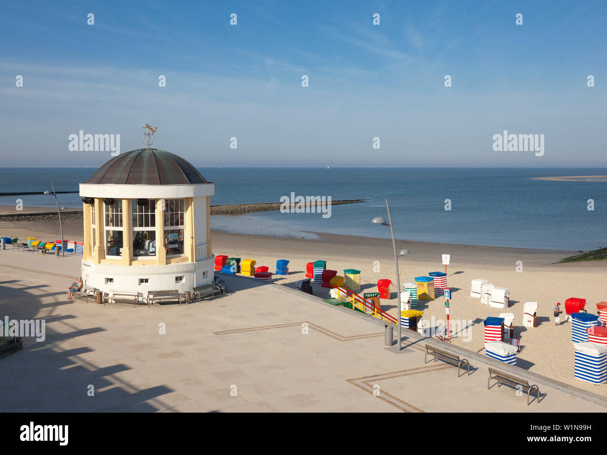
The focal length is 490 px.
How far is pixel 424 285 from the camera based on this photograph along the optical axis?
25.9m

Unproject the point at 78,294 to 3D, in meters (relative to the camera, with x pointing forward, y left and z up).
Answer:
(21.34, 9.83, -2.92)

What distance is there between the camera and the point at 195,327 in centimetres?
1711

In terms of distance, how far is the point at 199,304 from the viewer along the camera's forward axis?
20.2 m

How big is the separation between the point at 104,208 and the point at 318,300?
9.71 metres

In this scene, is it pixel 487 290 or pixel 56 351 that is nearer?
pixel 56 351

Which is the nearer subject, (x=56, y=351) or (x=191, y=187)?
(x=56, y=351)

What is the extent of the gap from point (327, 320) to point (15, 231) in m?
53.0

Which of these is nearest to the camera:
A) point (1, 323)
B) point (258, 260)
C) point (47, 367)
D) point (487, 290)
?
point (47, 367)

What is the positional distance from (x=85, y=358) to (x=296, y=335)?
642cm

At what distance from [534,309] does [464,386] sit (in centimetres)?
1086

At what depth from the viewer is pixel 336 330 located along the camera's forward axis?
16870 mm

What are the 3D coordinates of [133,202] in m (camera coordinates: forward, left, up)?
(20.34, 7.10, 1.06)

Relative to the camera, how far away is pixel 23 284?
23497 millimetres

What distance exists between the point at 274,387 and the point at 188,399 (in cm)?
209

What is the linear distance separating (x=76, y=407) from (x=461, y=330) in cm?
1522

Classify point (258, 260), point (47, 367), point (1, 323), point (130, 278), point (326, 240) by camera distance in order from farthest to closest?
point (326, 240) > point (258, 260) > point (130, 278) > point (1, 323) > point (47, 367)

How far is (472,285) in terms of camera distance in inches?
1023

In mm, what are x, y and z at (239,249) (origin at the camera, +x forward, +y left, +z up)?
(46090, 6068, -2094)

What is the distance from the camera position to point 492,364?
13.7 m

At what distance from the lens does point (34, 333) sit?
16.3 metres

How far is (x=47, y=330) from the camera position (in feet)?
54.8

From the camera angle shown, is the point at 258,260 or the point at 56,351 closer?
the point at 56,351
